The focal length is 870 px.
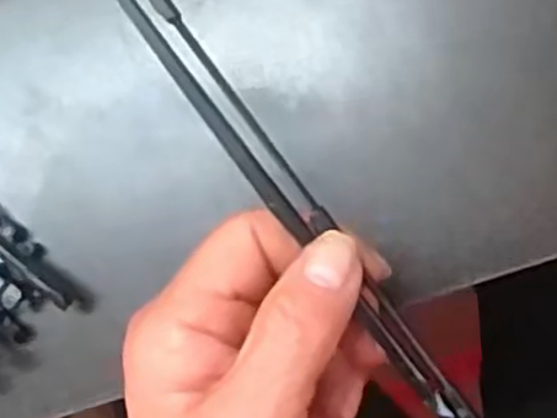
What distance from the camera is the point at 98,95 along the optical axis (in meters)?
0.33

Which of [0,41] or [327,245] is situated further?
[0,41]

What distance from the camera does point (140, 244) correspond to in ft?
1.07

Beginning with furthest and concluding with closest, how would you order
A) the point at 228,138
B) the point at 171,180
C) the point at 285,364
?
the point at 171,180 → the point at 228,138 → the point at 285,364

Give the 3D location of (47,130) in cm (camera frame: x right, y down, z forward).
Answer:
(-8.8, -3.0, 33.4)

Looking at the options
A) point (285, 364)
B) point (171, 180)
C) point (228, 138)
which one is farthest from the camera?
point (171, 180)

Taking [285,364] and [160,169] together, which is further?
[160,169]

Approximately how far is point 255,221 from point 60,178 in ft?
0.37

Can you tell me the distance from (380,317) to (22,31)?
18.7 centimetres

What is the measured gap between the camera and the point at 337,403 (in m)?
0.27

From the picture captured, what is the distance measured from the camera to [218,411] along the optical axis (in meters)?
0.22

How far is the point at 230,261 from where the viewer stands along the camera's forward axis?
24.6cm

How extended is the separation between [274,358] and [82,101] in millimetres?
152

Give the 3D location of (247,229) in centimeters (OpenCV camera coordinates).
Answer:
(-0.9, 0.6, 24.8)

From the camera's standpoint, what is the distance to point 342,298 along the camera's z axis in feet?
0.77

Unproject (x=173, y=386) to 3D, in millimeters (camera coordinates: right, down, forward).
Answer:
(-28, 48, 234)

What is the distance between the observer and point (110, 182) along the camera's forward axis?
32.8 cm

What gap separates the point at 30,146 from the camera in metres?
0.34

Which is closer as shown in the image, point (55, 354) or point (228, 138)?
point (228, 138)

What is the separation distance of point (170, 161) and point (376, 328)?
11.0cm

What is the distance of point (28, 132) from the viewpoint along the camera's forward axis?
336 mm

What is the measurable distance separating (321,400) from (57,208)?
0.429 feet

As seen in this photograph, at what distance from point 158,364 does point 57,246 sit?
11.2 centimetres
